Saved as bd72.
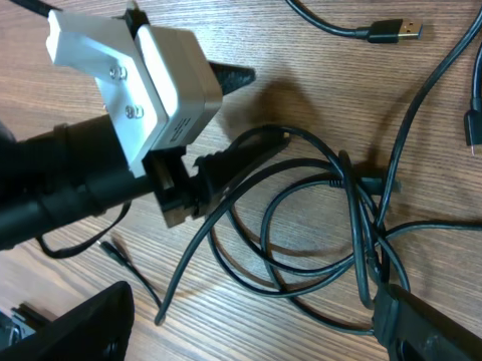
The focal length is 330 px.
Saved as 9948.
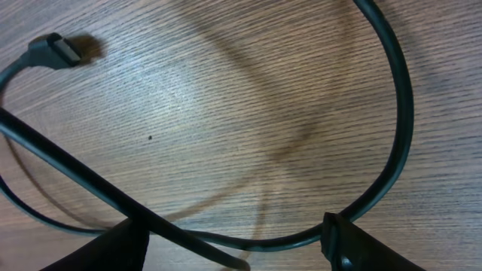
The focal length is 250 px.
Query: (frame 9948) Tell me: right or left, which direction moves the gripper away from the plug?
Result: right
